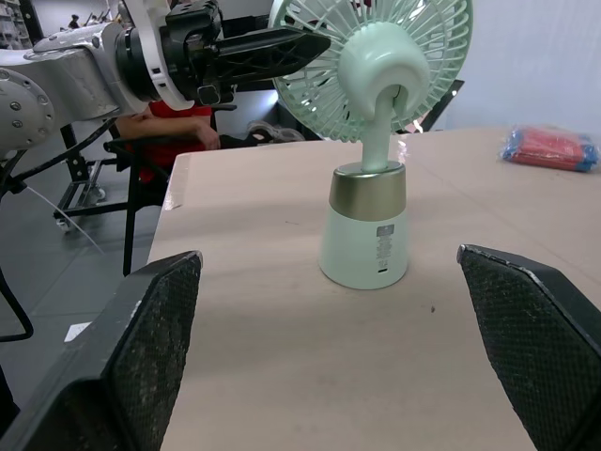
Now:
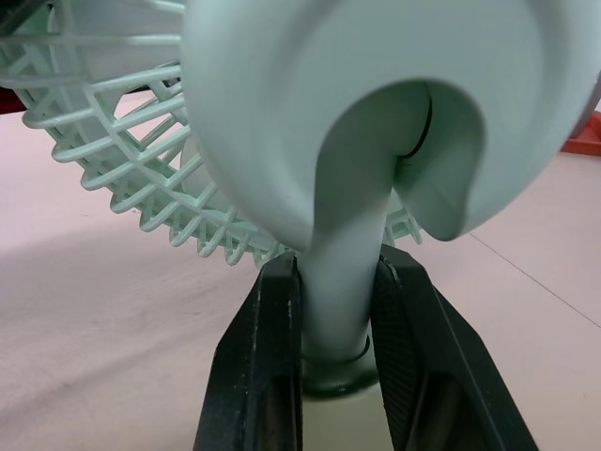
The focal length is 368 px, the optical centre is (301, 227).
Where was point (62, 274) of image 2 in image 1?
[231, 251]
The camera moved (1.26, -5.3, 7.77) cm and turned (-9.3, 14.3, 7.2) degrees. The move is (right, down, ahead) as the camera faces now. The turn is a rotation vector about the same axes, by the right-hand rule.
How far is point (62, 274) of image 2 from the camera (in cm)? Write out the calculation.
Match in image 1: (231, 251)
Lens distortion: small
Without the rotation = (231, 251) rotated by (9.3, -14.3, -7.2) degrees = (129, 206)
Shift in y = 206 − 274 = -68 px
Pixels from centre = 206 − 227 = -21 px
Depth = (focal length × move down − pixels from centre × move ahead) ÷ shift = (368 × (-5.3) − (-21) × 7.77) ÷ (-68) = (-1950.4 − (-163.17)) ÷ (-68) = -1787.23 ÷ (-68) = 26.3 cm
